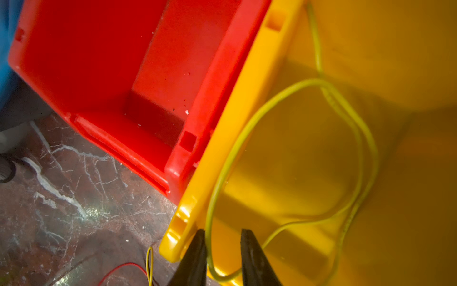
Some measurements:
The left/right gap between the gripper fingers and the yellow bin at [389, 43] measures 12 centimeters to the right.
To line the gripper up with the red bin at [134, 68], it should move 9 centimeters to the left and 8 centimeters up.
Counting only the direction the gripper points, the red bin at [134, 68] is ahead of the jaw tips by 10 centimeters.
The yellow bin at [389, 43] lies ahead of the gripper tips, along the gripper axis, by 7 centimeters.
